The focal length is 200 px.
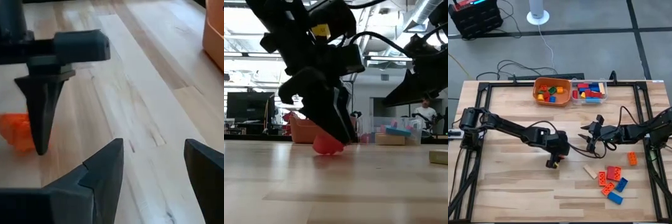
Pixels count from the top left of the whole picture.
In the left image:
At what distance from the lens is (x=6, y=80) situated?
30.3cm

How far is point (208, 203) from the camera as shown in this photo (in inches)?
3.02

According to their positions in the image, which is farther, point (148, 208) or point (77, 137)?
point (77, 137)

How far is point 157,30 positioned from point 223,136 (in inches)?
10.46

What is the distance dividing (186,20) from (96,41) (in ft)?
1.24

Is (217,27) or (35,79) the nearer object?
(35,79)

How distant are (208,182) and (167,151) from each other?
0.445 feet

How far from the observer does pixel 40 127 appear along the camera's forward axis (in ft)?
0.58

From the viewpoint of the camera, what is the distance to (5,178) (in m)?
0.20

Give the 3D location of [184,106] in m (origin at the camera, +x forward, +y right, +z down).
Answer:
(0.253, 0.095, -0.007)

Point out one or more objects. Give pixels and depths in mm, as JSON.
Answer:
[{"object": "orange-red block", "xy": [15, 132], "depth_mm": 197}]

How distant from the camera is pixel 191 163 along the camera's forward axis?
9.3cm

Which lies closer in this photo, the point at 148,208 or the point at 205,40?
the point at 148,208

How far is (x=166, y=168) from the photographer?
0.20 metres

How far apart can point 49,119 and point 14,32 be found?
0.07 metres

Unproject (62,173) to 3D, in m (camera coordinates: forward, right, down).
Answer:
(0.201, -0.047, 0.059)

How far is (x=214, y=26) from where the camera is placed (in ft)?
1.10

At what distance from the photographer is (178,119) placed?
239mm
